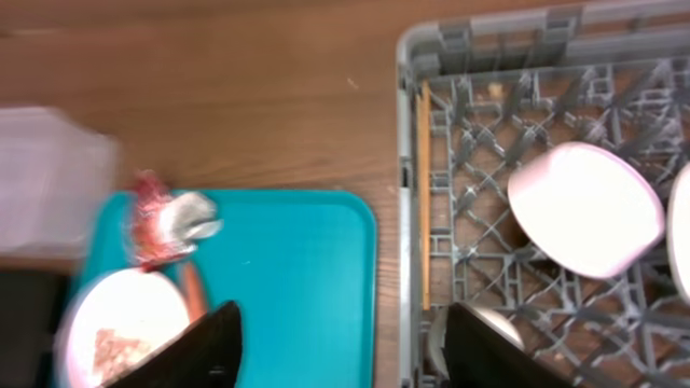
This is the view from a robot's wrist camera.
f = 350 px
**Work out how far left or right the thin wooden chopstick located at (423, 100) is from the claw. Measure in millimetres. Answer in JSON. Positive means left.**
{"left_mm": -92}

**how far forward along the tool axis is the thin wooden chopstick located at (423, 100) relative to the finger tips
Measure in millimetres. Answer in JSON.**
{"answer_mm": 344}

